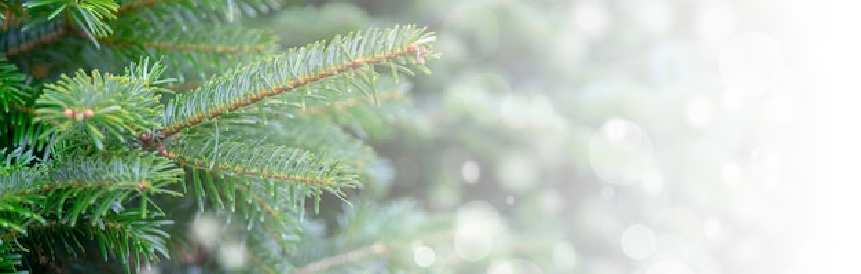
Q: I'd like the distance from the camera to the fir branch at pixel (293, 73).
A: 0.653 meters.
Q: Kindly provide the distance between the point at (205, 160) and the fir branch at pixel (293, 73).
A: 0.076 meters.
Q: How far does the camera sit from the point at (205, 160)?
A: 0.656 meters.
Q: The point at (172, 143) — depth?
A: 0.660 meters.
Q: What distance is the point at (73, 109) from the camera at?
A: 0.610 meters.
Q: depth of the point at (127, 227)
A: 0.667 meters.
